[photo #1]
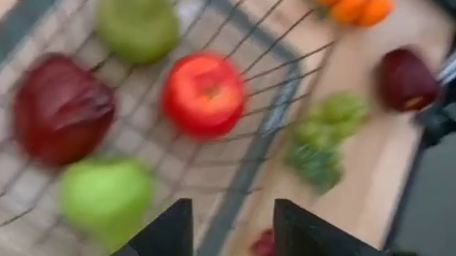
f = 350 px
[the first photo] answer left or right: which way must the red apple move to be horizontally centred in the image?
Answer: left
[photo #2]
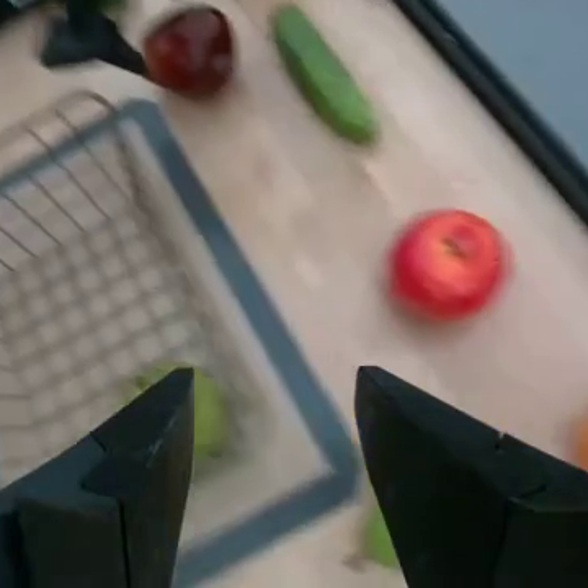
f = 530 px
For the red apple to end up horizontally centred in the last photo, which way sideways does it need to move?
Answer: left
